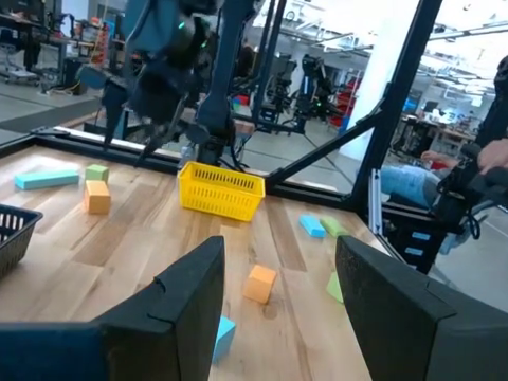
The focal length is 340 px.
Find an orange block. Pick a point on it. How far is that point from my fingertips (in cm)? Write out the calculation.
Where the fingertips would meet: pixel (286, 253), depth ≈ 11.0 cm
Orange block: pixel (262, 275), depth ≈ 40.6 cm
Forward = object depth − fingertip depth = 40.6 − 11.0 = 29.6 cm
Right of the fingertips ≈ 0.0 cm
Down from the fingertips ≈ 7.8 cm
Total distance = √(forward² + right² + down²) = √(29.6² + 0.0² + 7.8²) = 30.6 cm
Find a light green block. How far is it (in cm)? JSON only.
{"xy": [97, 170], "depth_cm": 58.8}
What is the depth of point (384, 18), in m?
3.71
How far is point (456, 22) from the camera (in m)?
3.90
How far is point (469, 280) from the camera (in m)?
2.53
